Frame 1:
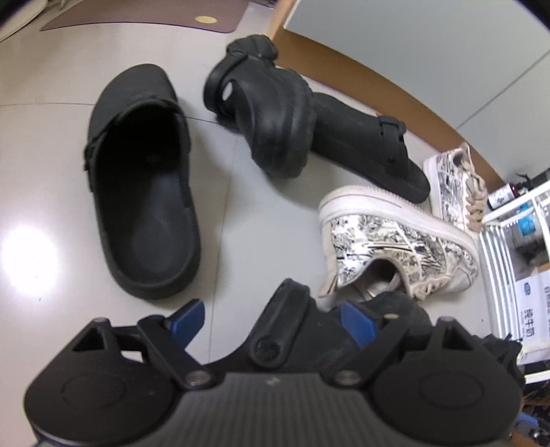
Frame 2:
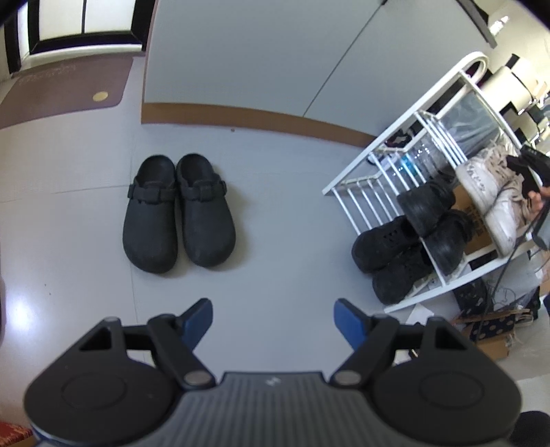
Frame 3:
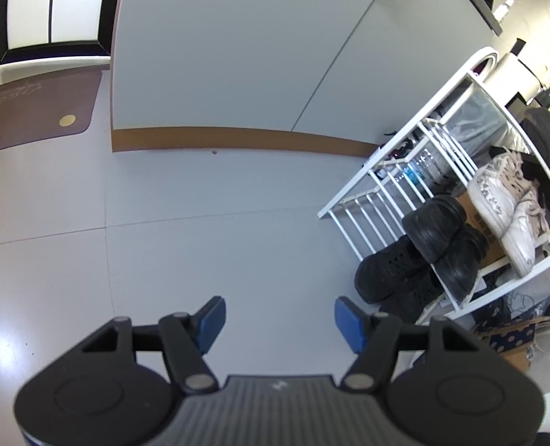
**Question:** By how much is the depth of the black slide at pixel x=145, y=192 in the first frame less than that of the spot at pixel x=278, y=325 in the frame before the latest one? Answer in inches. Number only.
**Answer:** 12.4

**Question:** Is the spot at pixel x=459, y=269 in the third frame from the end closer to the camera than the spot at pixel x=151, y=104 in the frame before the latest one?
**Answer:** yep

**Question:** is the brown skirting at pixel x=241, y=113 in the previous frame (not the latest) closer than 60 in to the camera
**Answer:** yep

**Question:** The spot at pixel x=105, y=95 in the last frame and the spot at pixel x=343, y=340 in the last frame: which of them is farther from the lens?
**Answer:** spot at pixel x=105, y=95 in the last frame

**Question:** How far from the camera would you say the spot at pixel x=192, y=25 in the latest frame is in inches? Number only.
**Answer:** 15.3

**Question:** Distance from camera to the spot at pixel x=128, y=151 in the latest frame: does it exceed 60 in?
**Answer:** nope

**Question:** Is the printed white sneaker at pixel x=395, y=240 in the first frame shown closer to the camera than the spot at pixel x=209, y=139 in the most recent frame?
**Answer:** yep

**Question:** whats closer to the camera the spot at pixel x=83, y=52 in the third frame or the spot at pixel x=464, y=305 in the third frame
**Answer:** spot at pixel x=464, y=305 in the third frame

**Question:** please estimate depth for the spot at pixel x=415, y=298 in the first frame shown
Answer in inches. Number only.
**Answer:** 9.9

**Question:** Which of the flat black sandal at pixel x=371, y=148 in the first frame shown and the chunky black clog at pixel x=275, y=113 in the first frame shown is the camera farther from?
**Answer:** flat black sandal

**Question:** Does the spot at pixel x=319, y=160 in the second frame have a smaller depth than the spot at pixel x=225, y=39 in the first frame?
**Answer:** nope

